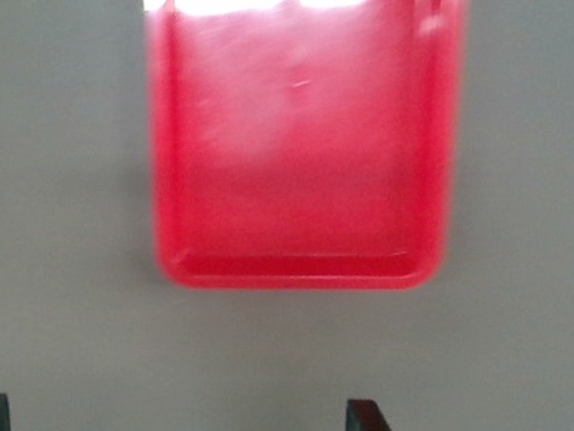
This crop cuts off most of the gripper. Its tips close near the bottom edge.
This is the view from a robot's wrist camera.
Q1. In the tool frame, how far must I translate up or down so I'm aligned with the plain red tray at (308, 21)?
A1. 0.179 m up

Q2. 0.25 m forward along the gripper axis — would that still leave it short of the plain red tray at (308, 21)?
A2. yes

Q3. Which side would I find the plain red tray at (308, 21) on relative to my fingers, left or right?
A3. right

